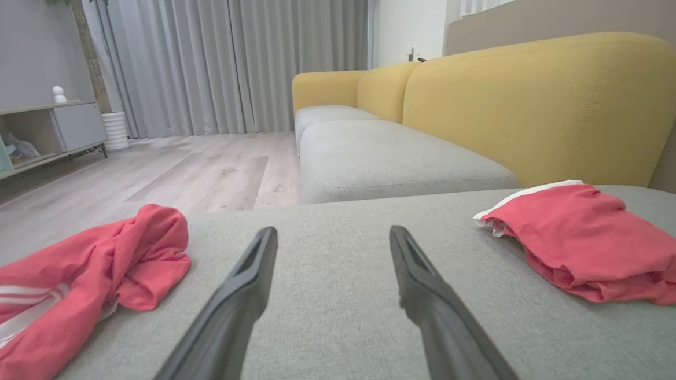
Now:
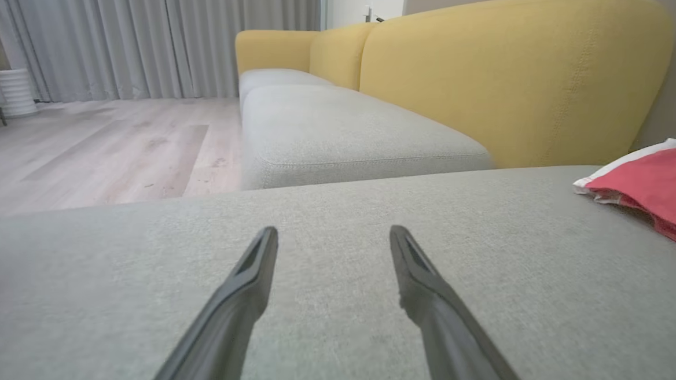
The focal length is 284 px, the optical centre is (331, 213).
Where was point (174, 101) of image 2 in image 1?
[239, 136]
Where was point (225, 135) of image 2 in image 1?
[282, 164]
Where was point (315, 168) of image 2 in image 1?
[363, 189]
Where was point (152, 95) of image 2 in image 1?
[220, 131]
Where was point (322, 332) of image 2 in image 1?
[367, 268]
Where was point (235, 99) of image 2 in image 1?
[291, 133]
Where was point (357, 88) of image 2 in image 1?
[400, 121]
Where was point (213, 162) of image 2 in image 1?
[274, 187]
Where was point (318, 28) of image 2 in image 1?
[364, 66]
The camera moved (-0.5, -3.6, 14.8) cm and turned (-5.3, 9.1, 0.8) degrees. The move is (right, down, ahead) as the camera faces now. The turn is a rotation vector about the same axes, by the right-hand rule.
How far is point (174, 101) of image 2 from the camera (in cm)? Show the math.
Match in image 1: (239, 136)
Lens distortion: small
Without the rotation = (239, 136) rotated by (5.3, -9.1, -0.8) degrees = (181, 102)
Disparity in x = 181 - 174 = 7 px, too small to triangulate
Depth: about 283.1 cm
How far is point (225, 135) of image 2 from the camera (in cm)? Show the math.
Match in image 1: (282, 164)
Lens distortion: small
Without the rotation = (282, 164) rotated by (5.3, -9.1, -0.8) degrees = (231, 135)
Disparity in x = 231 - 225 = 6 px, too small to triangulate
Depth: about 184.0 cm
